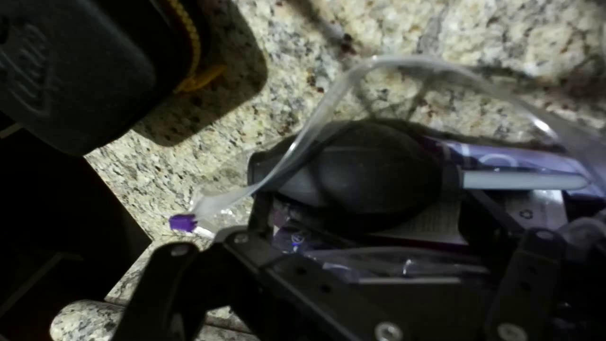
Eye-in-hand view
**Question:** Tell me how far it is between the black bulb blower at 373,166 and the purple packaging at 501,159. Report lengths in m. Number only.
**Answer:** 0.063

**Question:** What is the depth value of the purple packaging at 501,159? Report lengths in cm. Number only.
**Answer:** 16.1

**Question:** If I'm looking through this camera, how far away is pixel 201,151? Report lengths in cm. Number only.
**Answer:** 25.4

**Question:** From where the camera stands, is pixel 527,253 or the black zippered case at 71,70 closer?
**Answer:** pixel 527,253

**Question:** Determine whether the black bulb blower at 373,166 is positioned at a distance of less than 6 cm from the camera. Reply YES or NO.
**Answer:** NO

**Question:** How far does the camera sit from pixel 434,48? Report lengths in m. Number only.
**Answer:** 0.153

